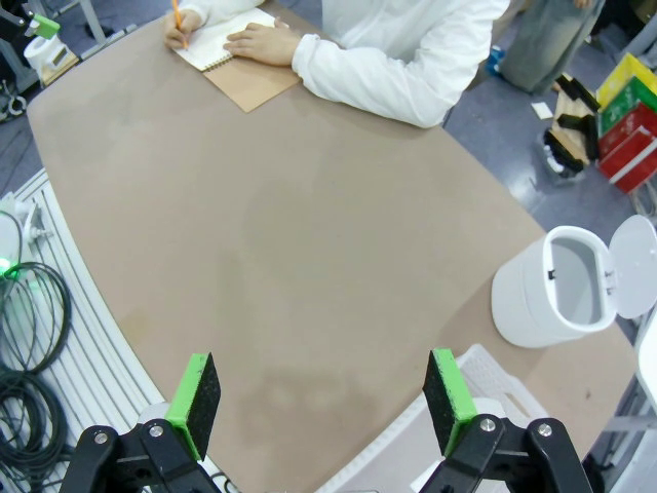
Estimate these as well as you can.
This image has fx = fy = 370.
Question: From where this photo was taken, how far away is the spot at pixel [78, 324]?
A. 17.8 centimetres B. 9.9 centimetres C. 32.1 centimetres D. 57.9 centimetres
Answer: D.

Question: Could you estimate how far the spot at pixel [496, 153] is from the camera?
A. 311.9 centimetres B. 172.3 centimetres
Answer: B.

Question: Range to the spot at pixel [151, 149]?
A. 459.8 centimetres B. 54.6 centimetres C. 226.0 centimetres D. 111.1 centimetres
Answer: B.

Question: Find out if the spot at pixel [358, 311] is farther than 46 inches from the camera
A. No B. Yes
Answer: A.

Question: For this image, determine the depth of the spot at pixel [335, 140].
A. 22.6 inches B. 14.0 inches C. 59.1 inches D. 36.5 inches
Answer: A.

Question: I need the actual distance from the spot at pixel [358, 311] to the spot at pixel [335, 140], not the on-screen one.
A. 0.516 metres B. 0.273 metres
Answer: B.

